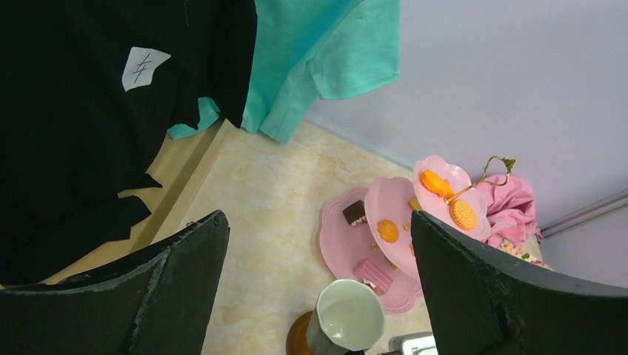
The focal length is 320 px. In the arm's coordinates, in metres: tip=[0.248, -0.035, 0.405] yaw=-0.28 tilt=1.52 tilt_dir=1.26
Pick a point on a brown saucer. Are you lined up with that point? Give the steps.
Brown saucer: at (297, 340)
Where the gripper would land if it went straight down: (201, 347)
Offset right in the picture: about 0.138 m
Offset up in the picture: about 0.017 m
Picture right, in the arm's axes = (cos(yaw), sin(yaw)) = (cos(-0.28), sin(-0.28)) = (0.961, -0.276)
Picture up, in the arm's axes = (-sin(yaw), cos(yaw)) = (0.276, 0.961)
Move = offset right * picture right + offset up * picture up = 0.138 * (0.961, -0.276) + 0.017 * (0.276, 0.961) = (0.137, -0.022) m
Goal = tip + move = (0.248, -0.035) + (0.137, -0.022) = (0.385, -0.057) m
Length of the move = sqrt(0.137^2 + (-0.022)^2) = 0.139 m
Lined up (within 0.02 m)? 0.139 >= 0.02, so no
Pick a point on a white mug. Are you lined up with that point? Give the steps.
White mug: at (345, 327)
Where the gripper would land if it went straight down: (201, 347)
Offset right in the picture: about 0.170 m
Offset up in the picture: about 0.021 m
Picture right, in the arm's axes = (cos(yaw), sin(yaw)) = (cos(-0.28), sin(-0.28)) = (0.961, -0.276)
Picture up, in the arm's axes = (-sin(yaw), cos(yaw)) = (0.276, 0.961)
Move = offset right * picture right + offset up * picture up = 0.170 * (0.961, -0.276) + 0.021 * (0.276, 0.961) = (0.169, -0.027) m
Goal = tip + move = (0.248, -0.035) + (0.169, -0.027) = (0.417, -0.062) m
Length of the move = sqrt(0.169^2 + (-0.027)^2) = 0.171 m
Lined up (within 0.02 m)? 0.171 >= 0.02, so no
